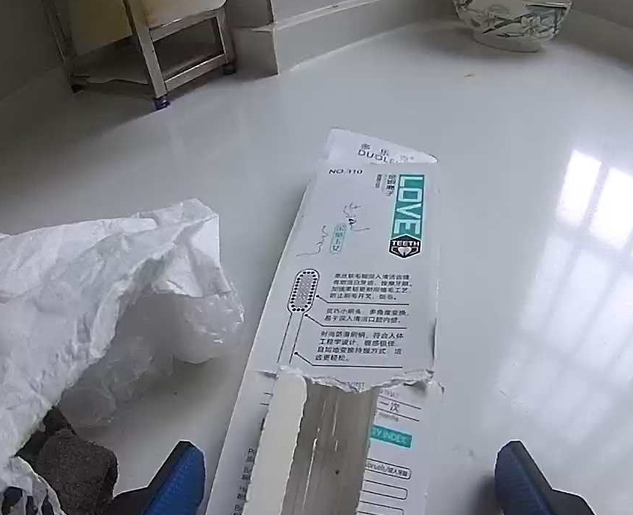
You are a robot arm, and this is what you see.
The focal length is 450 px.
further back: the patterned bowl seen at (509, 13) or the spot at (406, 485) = the patterned bowl seen at (509, 13)
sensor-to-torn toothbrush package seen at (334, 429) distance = 105 mm
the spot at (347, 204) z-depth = 169 mm
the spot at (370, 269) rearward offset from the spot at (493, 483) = 36 mm
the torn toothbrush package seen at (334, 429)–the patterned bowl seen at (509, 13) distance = 379 mm
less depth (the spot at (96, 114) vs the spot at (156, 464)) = the spot at (156, 464)
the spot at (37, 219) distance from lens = 242 mm
